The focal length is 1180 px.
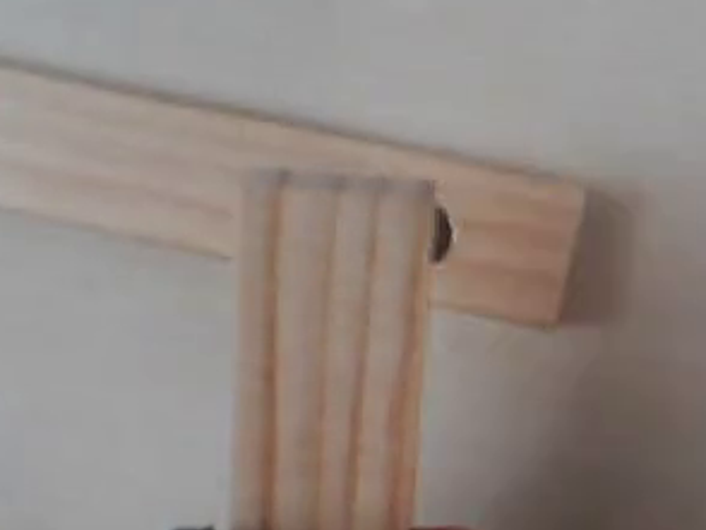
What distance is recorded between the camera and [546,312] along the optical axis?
0.14 metres

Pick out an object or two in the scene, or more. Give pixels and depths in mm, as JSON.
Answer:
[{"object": "pale wooden stick", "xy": [330, 473], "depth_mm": 102}, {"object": "dotted stick", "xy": [44, 149], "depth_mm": 143}]

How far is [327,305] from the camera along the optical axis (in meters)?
0.10

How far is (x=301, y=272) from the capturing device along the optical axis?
0.10 m

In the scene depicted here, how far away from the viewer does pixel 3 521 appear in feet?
0.50

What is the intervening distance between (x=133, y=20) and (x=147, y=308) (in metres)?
0.04

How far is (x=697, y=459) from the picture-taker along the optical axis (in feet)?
0.48

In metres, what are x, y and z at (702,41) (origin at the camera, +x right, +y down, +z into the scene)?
(0.041, -0.026, 0.143)

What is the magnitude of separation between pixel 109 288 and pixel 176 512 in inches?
1.18

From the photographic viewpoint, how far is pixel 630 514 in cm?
14.6

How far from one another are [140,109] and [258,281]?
4.8 cm

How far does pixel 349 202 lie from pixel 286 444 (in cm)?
2.2

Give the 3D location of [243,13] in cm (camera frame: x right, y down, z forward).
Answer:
(-1.3, -3.1, 14.7)

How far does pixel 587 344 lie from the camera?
0.477ft

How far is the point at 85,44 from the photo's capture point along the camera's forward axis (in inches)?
5.85
